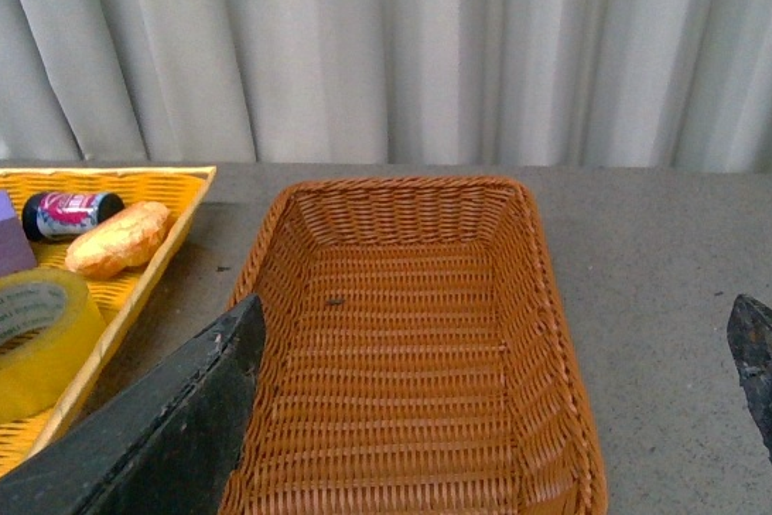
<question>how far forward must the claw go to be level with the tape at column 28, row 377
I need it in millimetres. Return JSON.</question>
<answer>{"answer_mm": 185}</answer>
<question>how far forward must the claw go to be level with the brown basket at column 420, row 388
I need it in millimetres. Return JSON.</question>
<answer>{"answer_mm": 197}</answer>
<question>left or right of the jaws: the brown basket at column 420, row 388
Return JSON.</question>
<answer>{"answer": "left"}</answer>
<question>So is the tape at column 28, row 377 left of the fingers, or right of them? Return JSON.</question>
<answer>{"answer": "left"}</answer>
